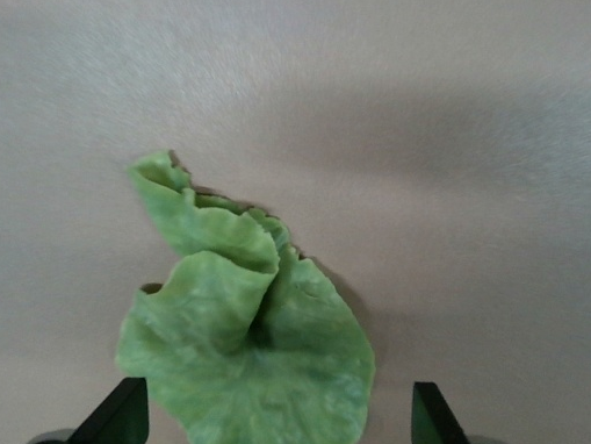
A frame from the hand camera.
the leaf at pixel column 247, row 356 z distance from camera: 19.7 cm.
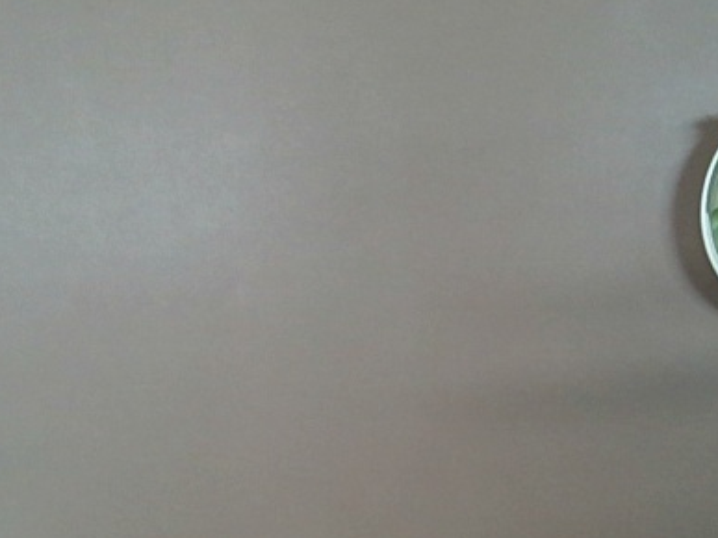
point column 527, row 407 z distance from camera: 62.4 cm.
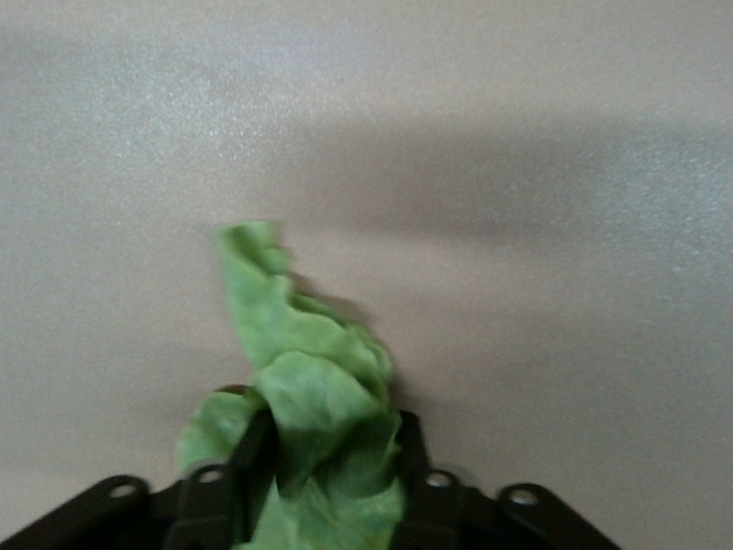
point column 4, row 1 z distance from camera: 13.0 cm.
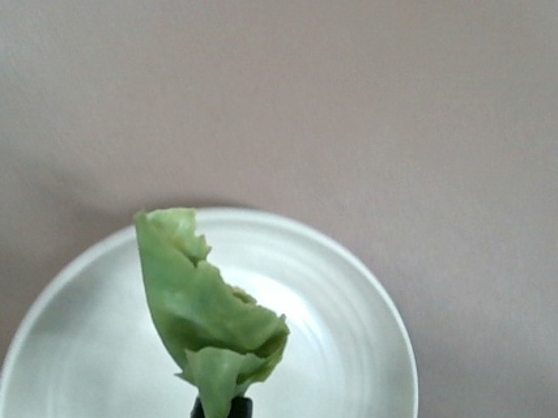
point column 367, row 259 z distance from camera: 26.7 cm.
